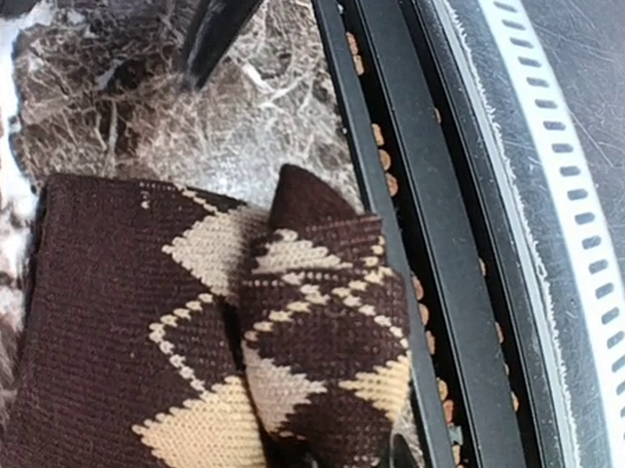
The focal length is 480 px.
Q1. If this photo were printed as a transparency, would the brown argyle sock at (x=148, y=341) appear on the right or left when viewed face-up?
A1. left

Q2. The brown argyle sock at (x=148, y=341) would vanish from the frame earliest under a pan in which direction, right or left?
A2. right

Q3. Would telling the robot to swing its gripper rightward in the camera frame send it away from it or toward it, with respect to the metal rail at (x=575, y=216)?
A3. toward it

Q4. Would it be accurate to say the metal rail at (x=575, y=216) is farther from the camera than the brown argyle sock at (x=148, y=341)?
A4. yes

